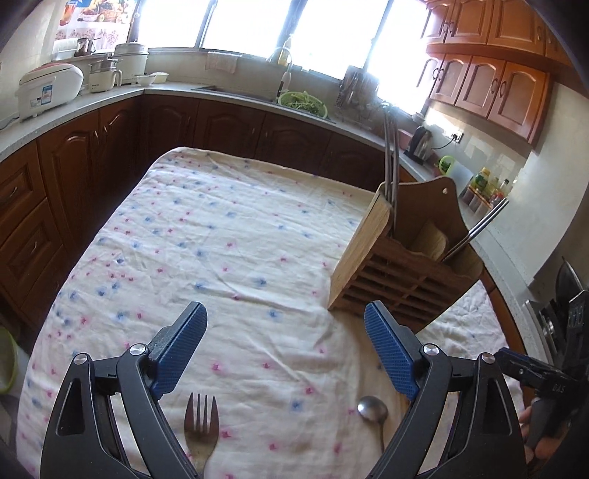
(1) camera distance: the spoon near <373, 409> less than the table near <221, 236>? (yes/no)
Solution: Yes.
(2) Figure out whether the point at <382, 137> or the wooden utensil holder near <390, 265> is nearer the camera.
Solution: wooden utensil holder near <390, 265>
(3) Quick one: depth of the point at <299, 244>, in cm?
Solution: 32.8
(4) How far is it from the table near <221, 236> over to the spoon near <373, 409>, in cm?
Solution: 27.5
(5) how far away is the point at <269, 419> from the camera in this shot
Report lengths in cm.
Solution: 14.8
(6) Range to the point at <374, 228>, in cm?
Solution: 20.3
